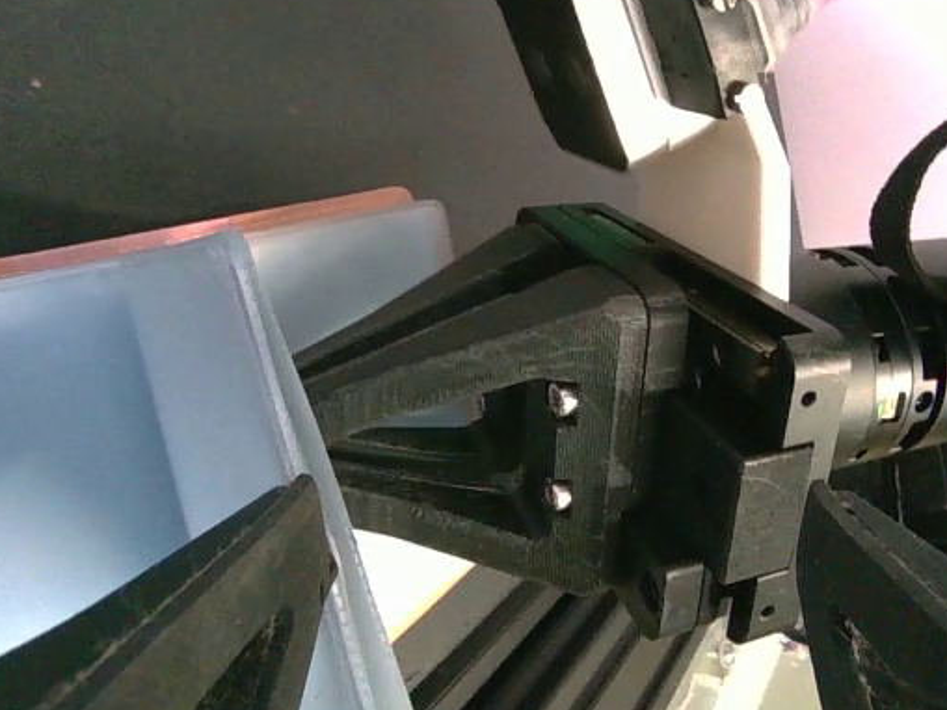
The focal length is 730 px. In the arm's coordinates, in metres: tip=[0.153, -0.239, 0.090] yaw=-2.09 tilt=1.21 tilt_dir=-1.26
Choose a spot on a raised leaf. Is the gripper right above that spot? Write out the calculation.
Raised leaf: at (90, 437)
Going straight down, the gripper lands at: (172, 519)
Offset right in the picture ≈ -0.023 m
Offset up in the picture ≈ 0.012 m
Picture right, in the arm's axes = (cos(yaw), sin(yaw)) = (cos(-2.09), sin(-2.09)) = (-0.496, -0.868)
Picture up, in the arm's axes = (-sin(yaw), cos(yaw)) = (0.868, -0.496)
Move = offset right * picture right + offset up * picture up = -0.023 * (-0.496, -0.868) + 0.012 * (0.868, -0.496) = (0.022, 0.014) m
New position = tip + move = (0.153, -0.239) + (0.022, 0.014) = (0.175, -0.225) m
Length of the move = sqrt(0.022^2 + 0.014^2) = 0.026 m
Lined up (within 0.02 m)? 0.026 >= 0.02, so no
